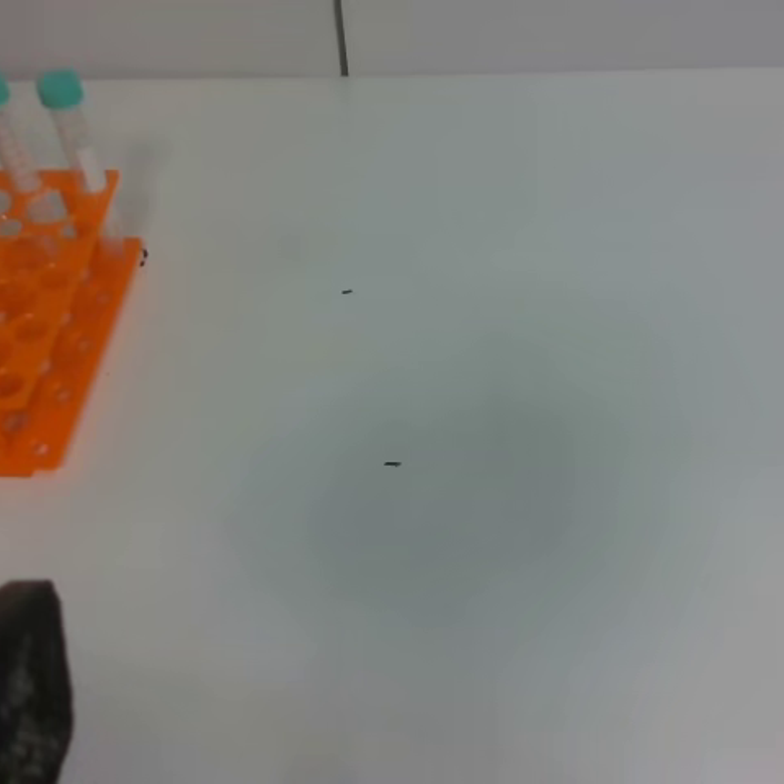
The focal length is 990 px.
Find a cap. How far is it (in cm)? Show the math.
Position in the image: (59, 89)
Edges: (38, 89), (80, 89)
Size in the image = 80 - 38 = 42 px
True size ≈ 2.0 cm
Distance = focal length × true size / size in the image = 990 × 2.0 / 42 = 47.1 cm
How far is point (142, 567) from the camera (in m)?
0.44
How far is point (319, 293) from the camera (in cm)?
54.9
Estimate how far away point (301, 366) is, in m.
0.51
